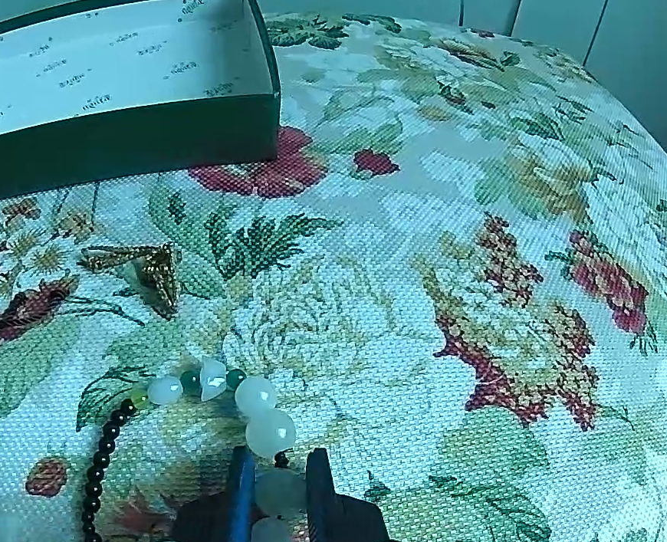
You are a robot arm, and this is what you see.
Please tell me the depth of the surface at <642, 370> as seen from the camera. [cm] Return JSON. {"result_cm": 16.3}
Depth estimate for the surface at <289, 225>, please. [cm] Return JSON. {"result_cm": 18.5}
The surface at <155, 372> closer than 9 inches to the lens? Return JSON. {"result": true}
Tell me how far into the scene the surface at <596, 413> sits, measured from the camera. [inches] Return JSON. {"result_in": 5.8}
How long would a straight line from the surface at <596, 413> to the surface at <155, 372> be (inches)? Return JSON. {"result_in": 6.0}
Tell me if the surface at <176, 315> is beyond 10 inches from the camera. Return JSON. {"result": false}
